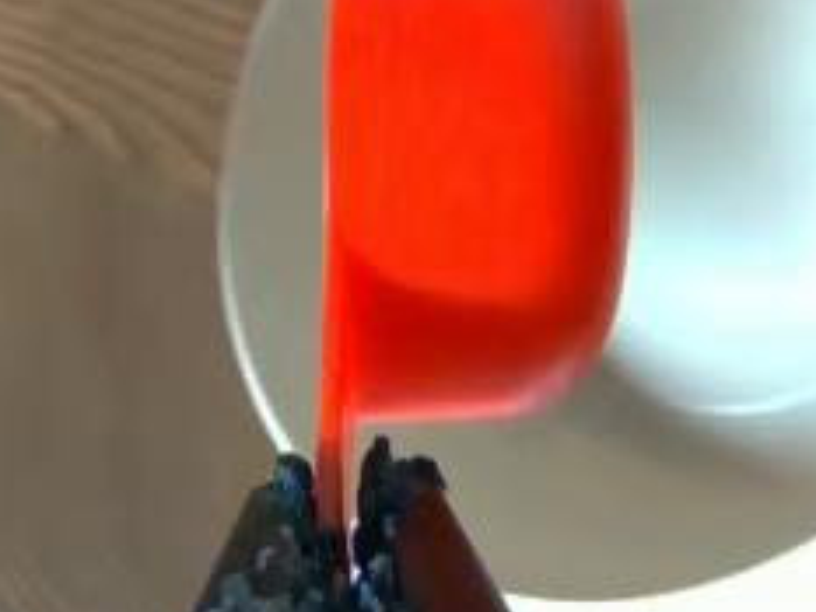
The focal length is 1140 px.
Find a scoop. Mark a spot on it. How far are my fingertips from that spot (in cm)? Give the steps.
Where the fingertips would meet: at (309, 579), depth ≈ 9.5 cm
Scoop: at (481, 75), depth ≈ 9.9 cm
Ahead = object depth - fingertip depth = 9.9 - 9.5 = 0.4 cm
Right of the fingertips ≈ 1.5 cm
Down from the fingertips ≈ -4.2 cm
Total distance = sqrt(ahead^2 + right^2 + down^2) = sqrt(0.4^2 + 1.5^2 + (-4.2)^2) = 4.5 cm
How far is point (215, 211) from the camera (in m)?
0.411
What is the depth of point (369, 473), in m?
0.090
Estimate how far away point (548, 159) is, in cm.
9.8
